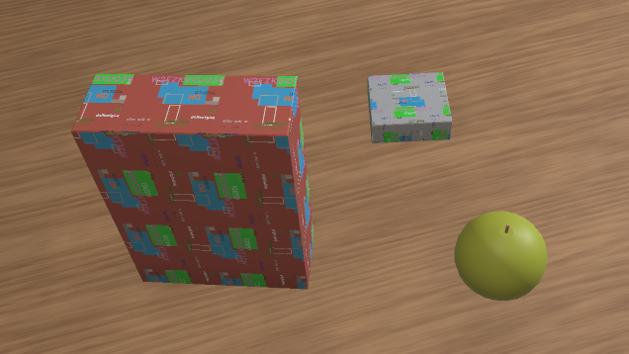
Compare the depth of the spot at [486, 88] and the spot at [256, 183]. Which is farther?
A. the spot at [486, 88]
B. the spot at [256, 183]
A
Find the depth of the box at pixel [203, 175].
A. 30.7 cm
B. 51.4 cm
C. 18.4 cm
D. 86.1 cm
B
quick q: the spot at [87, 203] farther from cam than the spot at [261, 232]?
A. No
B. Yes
B
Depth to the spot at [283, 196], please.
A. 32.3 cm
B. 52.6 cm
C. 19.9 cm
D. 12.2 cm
B
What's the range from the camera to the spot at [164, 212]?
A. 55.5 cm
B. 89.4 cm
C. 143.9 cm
A
